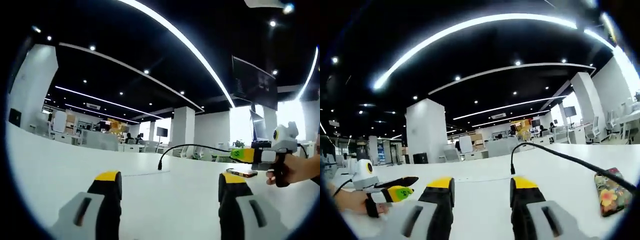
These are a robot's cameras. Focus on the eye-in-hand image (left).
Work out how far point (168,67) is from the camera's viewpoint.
About 2.655 m.
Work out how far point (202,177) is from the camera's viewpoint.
About 0.351 m.
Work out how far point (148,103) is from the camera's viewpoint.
About 4.952 m.
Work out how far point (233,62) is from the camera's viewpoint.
About 0.608 m.
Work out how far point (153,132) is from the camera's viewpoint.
About 5.834 m.
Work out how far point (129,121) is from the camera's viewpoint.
About 5.868 m.
